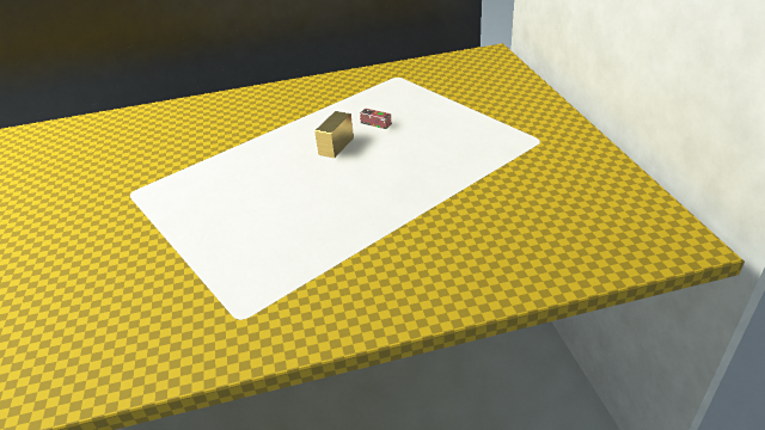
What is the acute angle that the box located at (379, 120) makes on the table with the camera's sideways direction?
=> 31°
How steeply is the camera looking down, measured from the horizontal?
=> 38°
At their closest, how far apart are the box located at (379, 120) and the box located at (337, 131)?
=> 5.3 cm
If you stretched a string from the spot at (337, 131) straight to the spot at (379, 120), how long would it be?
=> 11.4 cm
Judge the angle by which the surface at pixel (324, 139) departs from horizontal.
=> 89°
